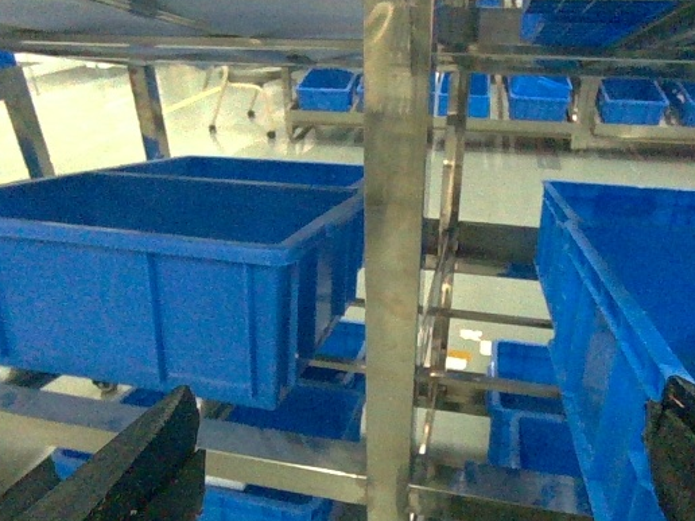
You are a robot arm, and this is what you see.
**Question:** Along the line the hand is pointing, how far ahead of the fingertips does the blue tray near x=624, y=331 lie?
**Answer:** About 24 centimeters

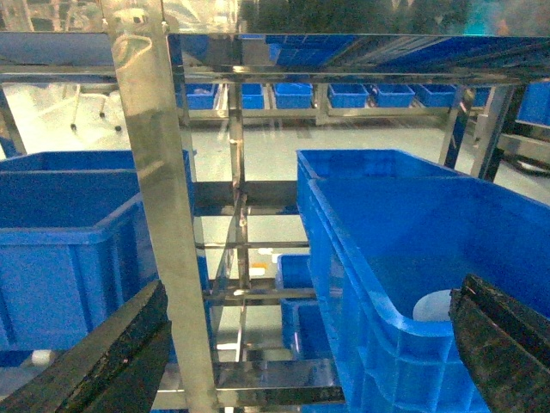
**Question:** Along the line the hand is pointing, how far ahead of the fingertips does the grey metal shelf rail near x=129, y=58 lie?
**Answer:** About 17 centimeters

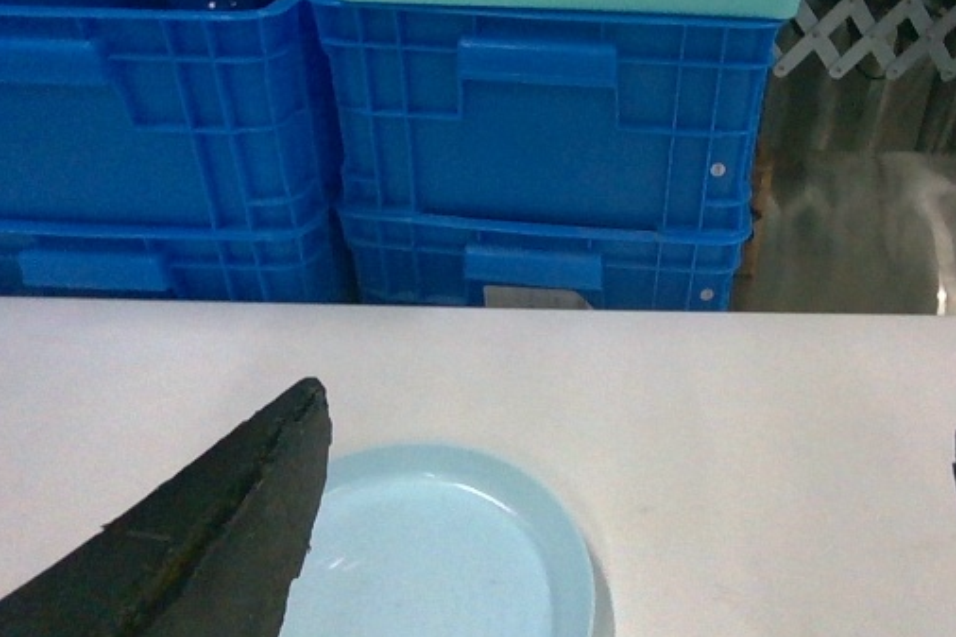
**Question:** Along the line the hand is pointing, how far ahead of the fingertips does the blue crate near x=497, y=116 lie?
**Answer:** About 42 centimeters

